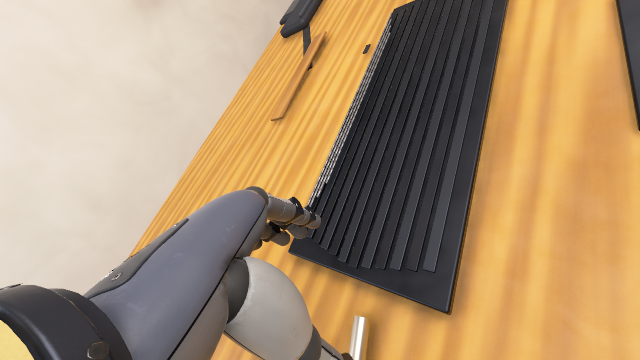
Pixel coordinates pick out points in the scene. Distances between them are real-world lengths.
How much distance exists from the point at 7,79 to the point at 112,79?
0.40 metres

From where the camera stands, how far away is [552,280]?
0.675 ft

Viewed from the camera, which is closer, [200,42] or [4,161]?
[4,161]

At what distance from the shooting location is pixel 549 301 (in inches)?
7.90

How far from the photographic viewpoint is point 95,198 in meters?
1.42

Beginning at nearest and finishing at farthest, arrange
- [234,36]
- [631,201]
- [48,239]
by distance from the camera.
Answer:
[631,201], [48,239], [234,36]

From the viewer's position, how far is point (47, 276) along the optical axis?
4.248 ft

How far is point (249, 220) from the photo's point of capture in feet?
0.37

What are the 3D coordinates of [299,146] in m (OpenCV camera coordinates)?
(-0.043, -0.070, 0.519)

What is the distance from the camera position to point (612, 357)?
17.0cm

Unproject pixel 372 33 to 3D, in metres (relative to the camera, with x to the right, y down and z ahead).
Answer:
(0.126, -0.351, 0.592)

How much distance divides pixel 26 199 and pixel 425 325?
1.85 m

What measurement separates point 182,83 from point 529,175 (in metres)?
2.00

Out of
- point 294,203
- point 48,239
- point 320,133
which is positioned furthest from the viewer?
point 48,239

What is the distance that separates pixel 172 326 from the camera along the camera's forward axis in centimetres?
6.4

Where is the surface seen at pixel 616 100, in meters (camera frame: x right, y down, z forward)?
(0.295, -0.079, 0.246)

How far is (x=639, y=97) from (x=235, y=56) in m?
2.24

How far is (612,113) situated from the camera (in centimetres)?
24.2

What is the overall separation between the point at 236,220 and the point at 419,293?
21.2 cm

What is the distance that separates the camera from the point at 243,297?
8.8cm

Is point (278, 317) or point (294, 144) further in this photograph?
point (294, 144)

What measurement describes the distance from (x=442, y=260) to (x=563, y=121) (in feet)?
0.65

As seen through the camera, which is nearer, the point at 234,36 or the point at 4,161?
the point at 4,161
